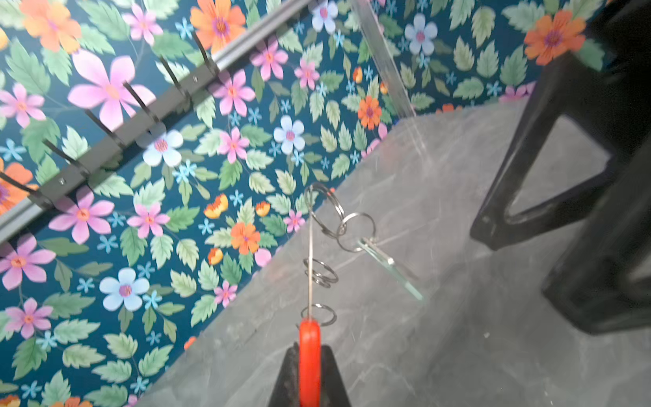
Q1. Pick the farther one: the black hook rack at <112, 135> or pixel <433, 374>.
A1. The black hook rack at <112, 135>

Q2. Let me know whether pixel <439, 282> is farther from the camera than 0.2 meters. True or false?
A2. True

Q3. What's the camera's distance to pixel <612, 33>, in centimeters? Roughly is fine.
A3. 11 centimeters

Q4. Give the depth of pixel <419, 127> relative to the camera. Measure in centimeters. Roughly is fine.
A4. 71 centimeters

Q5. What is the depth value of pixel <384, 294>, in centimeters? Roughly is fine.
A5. 39 centimeters

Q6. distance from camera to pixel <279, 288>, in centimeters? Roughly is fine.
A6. 54 centimeters

